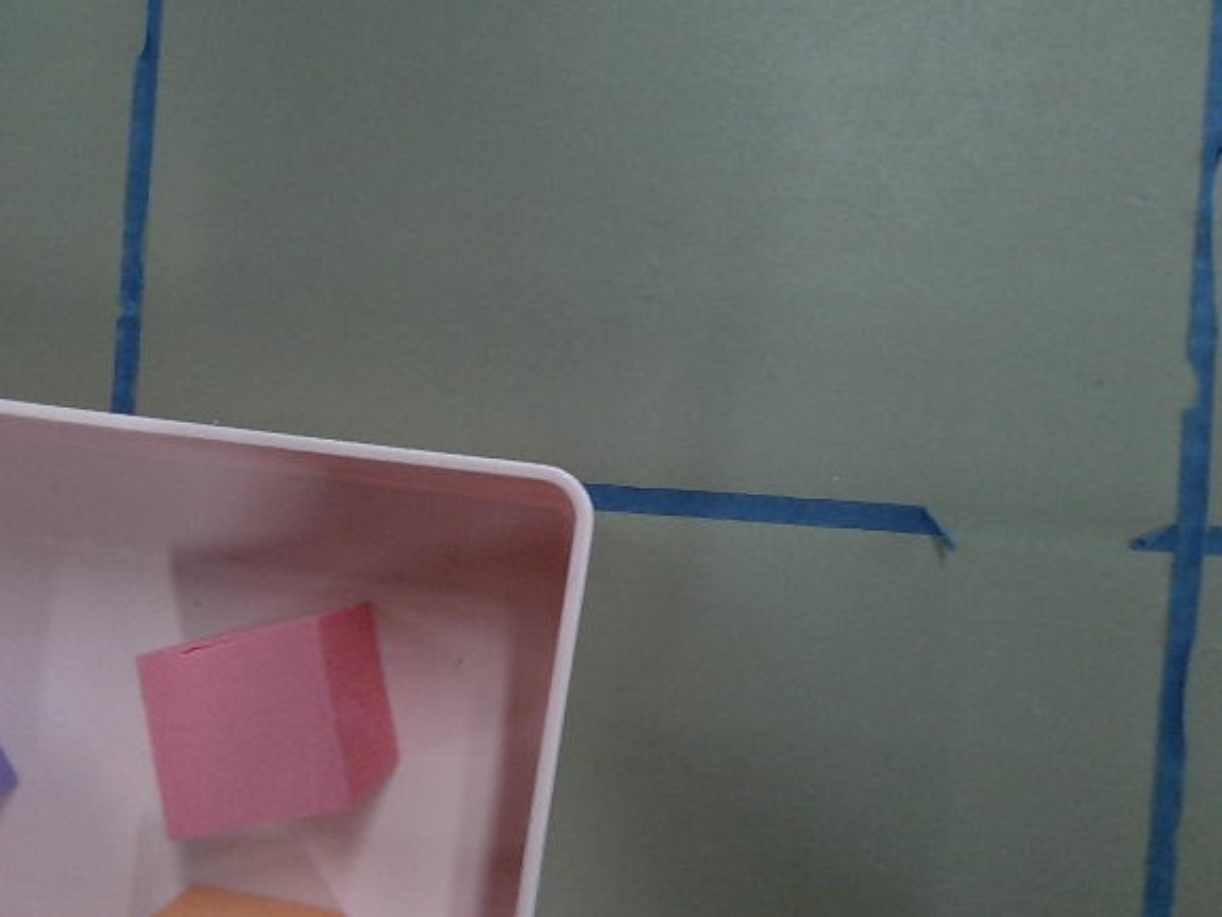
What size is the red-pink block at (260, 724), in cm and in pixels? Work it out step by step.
Actual size: about 8.0 cm
Edge pixels: (153, 744), (387, 701)
Size in the image = sqrt((387 - 153)^2 + (744 - 701)^2) = 238 px
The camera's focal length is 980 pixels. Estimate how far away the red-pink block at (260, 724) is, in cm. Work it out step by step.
Distance from the camera = focal length * actual size / size in the image = 980 * 8.0 / 238 = 32.9 cm
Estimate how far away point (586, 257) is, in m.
0.369
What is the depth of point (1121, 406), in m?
0.346
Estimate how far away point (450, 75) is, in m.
0.377
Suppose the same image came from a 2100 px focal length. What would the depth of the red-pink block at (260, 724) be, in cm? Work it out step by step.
Distance from the camera = focal length * actual size / size in the image = 2100 * 8.0 / 238 = 70.6 cm
